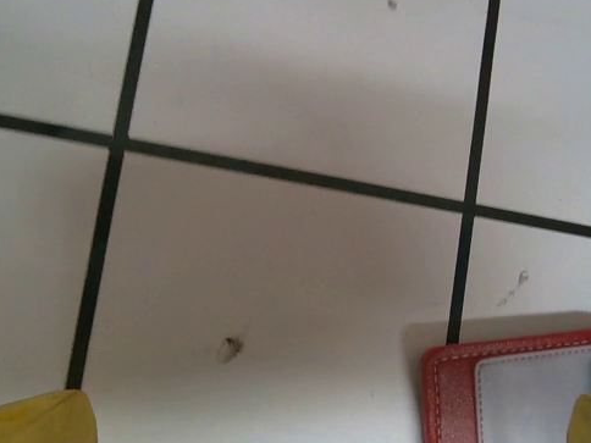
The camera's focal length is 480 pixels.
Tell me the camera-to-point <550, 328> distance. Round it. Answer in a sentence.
I'd say 0.14 m.
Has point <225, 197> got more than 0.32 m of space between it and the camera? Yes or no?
no
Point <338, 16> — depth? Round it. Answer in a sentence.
The camera is 0.14 m from point <338, 16>.
